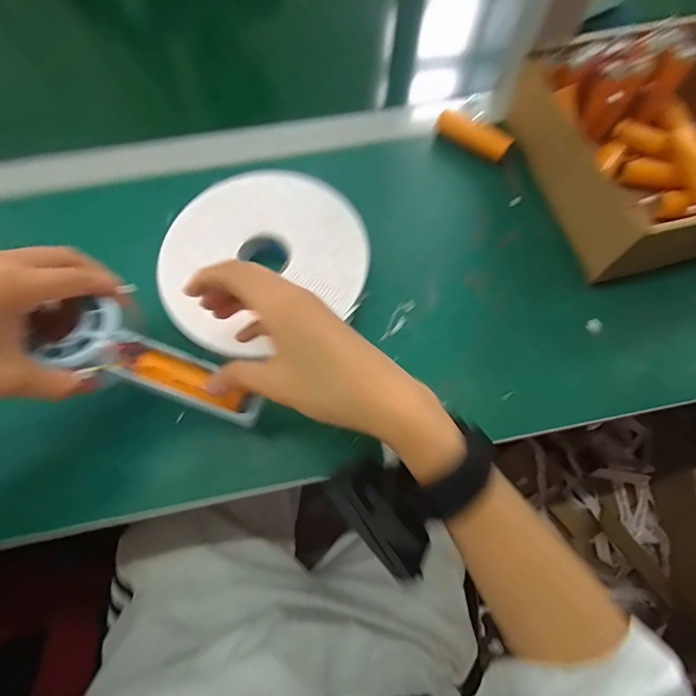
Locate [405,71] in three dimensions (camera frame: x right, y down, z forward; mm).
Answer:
(97, -467, 708)

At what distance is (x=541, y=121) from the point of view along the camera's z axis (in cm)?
37.8

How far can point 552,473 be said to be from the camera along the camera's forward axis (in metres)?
0.74

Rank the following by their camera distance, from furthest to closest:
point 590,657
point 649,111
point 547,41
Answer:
point 649,111
point 547,41
point 590,657

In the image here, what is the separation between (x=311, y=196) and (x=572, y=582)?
32.0cm

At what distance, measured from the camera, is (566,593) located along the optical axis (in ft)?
0.70

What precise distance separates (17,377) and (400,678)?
39.2 centimetres

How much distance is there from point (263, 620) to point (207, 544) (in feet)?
0.32

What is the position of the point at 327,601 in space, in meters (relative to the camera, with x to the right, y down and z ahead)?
(-0.021, 0.256, 0.423)

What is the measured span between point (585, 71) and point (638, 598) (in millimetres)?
788

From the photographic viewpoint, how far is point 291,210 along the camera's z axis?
1.155 feet

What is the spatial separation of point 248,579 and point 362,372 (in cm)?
30.6

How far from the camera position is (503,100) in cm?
40.4

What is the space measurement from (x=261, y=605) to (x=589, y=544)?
0.62 meters

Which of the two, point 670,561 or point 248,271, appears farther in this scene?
point 670,561

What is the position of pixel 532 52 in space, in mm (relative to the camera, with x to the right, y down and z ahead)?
(154, -247, 350)

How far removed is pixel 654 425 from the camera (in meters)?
0.75

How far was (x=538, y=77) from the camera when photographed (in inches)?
13.98

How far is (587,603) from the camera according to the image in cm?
21.0

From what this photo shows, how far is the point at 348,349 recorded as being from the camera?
204 millimetres

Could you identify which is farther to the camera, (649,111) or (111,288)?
(649,111)

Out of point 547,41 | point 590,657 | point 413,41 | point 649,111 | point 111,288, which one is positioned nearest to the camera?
point 590,657

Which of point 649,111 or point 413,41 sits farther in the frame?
point 413,41
